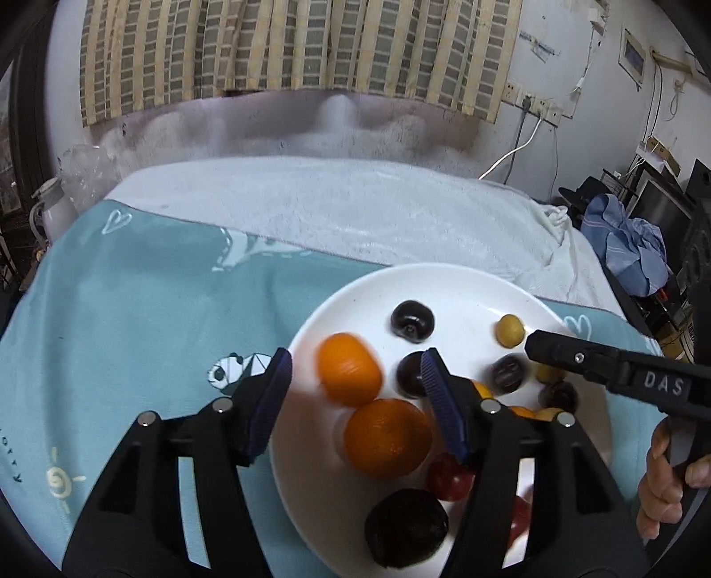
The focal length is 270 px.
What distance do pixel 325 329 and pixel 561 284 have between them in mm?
301

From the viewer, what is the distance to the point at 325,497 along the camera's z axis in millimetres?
110

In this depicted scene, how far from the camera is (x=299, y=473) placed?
11.2cm

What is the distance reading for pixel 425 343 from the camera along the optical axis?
0.662ft

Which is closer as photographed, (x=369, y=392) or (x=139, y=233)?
(x=369, y=392)

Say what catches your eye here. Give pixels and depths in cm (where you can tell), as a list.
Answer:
- blue garment (631,245)
- striped curtain (288,49)
- white plate (346,311): 19.0 cm
- white towel (333,209): 33.6 cm
- teal cloth (133,311): 18.0 cm
- blurred orange (348,369): 14.4 cm

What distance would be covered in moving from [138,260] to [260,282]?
15.0cm

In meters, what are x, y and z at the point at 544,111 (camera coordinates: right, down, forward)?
(0.751, -0.680, 0.730)

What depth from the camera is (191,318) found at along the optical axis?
18.9cm

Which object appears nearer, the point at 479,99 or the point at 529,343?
the point at 529,343

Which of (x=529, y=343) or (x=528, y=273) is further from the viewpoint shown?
(x=528, y=273)

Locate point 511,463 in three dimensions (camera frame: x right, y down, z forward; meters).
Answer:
(0.038, 0.044, 0.048)

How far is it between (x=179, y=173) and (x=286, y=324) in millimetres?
371

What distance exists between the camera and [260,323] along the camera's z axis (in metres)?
0.20

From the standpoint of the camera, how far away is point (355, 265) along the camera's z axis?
0.863 feet

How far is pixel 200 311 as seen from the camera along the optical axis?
19.4 cm

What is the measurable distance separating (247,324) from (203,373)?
0.05 meters

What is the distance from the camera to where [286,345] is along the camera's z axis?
0.19 meters
